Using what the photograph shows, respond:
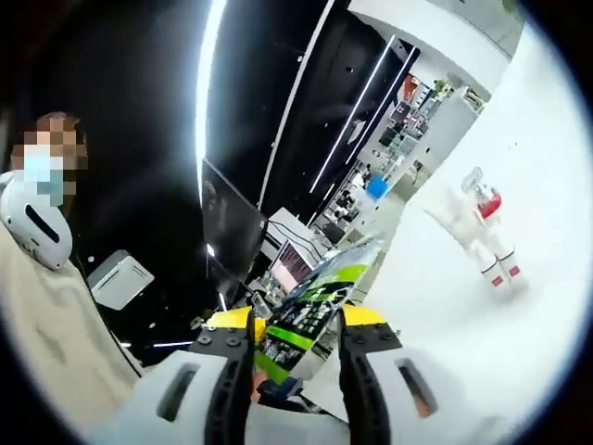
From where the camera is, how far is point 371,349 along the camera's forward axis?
0.061 meters

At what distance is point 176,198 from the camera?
2161mm

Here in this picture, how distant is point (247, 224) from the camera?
25.19 inches

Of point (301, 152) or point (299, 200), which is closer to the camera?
point (301, 152)

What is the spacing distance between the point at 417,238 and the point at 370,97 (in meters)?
5.063

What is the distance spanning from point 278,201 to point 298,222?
0.785 meters

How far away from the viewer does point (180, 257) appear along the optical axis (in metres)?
2.853

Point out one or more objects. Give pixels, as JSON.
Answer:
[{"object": "green-and-black packet", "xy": [311, 311]}]

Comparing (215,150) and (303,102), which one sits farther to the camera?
(303,102)

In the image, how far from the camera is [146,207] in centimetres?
183.6

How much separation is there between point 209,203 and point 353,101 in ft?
14.679

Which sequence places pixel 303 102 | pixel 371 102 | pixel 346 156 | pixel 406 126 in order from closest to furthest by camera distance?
pixel 303 102 < pixel 406 126 < pixel 371 102 < pixel 346 156

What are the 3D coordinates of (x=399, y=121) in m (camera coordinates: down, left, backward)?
(-2.513, -2.629, -3.942)

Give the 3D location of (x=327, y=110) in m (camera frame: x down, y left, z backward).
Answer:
(-2.251, -0.650, -3.473)

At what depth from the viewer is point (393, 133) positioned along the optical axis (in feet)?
13.837

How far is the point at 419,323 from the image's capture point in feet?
0.961

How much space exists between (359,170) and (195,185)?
14.290ft

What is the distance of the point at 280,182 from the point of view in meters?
4.221
